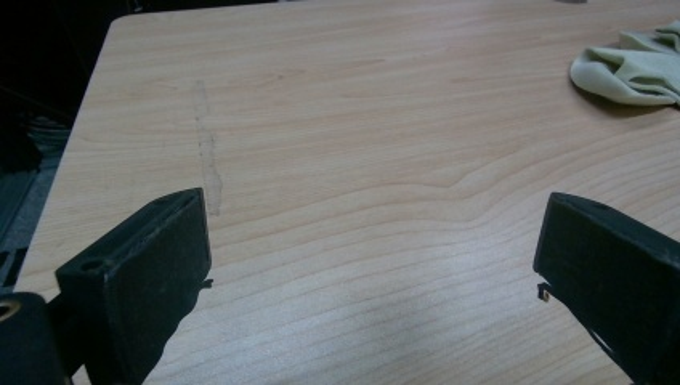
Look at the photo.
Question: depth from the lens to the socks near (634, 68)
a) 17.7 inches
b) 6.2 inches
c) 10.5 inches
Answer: c

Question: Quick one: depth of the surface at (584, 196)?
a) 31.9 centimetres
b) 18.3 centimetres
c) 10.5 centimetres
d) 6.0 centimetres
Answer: b

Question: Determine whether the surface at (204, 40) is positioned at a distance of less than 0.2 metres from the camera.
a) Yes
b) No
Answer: b

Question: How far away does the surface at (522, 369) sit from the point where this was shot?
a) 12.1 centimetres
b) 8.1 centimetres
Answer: a

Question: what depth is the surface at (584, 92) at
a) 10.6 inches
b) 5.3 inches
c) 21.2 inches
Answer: a

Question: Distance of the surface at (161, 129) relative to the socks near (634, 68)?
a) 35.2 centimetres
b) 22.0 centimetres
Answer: a

